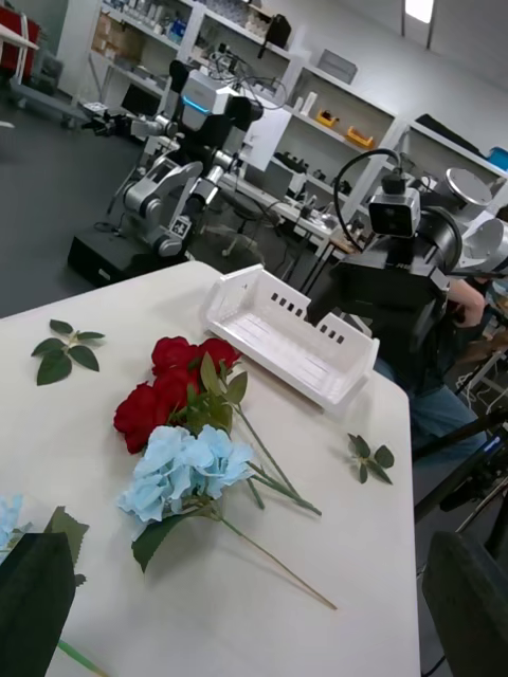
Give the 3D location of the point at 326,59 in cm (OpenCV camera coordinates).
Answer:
(93.1, -348.0, 511.2)

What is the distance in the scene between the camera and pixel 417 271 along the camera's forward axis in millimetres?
402

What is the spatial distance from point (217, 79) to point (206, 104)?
136 millimetres

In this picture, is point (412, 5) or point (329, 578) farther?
point (412, 5)

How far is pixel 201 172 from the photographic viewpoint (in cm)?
226.7

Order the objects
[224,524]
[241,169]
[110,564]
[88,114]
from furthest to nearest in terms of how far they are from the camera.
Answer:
[241,169] > [88,114] > [224,524] > [110,564]

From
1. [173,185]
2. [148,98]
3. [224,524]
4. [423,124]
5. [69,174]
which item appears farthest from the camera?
[148,98]

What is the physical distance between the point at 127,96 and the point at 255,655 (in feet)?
23.050

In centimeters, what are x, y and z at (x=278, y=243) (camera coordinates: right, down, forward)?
(31.0, -108.5, 473.9)

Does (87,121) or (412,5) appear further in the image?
(412,5)

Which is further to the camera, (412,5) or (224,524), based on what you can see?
(412,5)

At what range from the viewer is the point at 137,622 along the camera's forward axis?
383mm

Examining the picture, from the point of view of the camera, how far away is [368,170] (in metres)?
5.461

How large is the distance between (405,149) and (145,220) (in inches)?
165.55

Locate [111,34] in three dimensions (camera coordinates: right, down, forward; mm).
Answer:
(-1982, -4322, 5811)

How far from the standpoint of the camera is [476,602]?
0.084 m

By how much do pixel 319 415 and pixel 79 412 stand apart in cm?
46.7

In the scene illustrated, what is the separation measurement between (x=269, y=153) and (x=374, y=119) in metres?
3.009

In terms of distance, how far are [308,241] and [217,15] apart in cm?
335.4

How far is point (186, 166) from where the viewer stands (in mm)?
2209

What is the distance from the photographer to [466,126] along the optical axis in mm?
4808

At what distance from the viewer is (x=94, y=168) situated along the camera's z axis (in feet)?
13.937

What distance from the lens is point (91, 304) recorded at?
2.581ft
